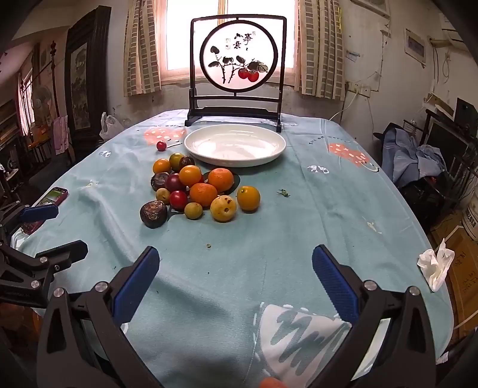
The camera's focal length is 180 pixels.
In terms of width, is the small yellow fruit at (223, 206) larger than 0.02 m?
yes
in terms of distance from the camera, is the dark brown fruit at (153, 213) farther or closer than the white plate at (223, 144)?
closer
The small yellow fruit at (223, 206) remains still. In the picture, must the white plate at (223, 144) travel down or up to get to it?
down
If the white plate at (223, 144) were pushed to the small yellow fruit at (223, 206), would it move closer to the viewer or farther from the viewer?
closer
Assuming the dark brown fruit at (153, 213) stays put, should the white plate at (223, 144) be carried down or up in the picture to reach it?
down
